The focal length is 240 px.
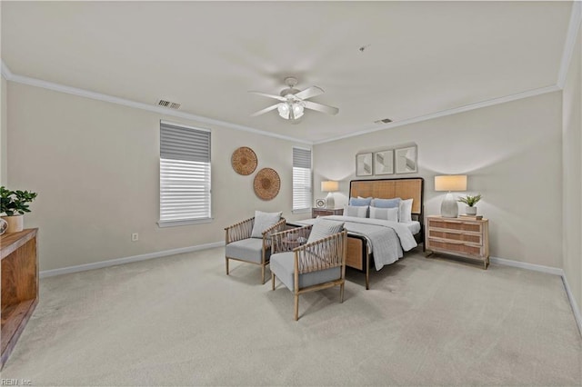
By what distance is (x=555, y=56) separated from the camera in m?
2.69

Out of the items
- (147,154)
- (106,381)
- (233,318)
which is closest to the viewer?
(106,381)

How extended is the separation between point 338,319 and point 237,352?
3.20 ft

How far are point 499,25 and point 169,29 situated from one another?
2.98 meters

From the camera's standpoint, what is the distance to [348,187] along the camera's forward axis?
20.3 feet

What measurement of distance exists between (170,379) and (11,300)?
2096 millimetres

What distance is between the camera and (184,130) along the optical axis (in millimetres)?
4652

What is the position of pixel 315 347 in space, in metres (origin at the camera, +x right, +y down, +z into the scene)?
(0.19, 1.21, 1.92)

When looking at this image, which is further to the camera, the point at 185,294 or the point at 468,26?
the point at 185,294

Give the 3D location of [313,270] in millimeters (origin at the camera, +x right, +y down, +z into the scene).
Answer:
(224, 772, 2455)

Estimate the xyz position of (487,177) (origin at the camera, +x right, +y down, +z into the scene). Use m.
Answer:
(3.28, -0.27, 4.08)

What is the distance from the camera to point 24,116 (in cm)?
321

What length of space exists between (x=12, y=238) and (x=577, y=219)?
5.15 m

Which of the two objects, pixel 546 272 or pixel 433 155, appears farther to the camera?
pixel 433 155

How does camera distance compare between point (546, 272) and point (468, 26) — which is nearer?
point (468, 26)

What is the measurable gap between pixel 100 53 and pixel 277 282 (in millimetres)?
3321

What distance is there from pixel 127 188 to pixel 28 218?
1.19 metres

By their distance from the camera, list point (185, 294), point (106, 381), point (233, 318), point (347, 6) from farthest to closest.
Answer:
point (185, 294) → point (233, 318) → point (347, 6) → point (106, 381)

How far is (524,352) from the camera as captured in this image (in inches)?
73.0

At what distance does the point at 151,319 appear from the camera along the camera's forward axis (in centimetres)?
235

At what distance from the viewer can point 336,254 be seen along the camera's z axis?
2.62 metres

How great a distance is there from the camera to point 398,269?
375 cm

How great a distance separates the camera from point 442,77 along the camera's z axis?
3164 millimetres
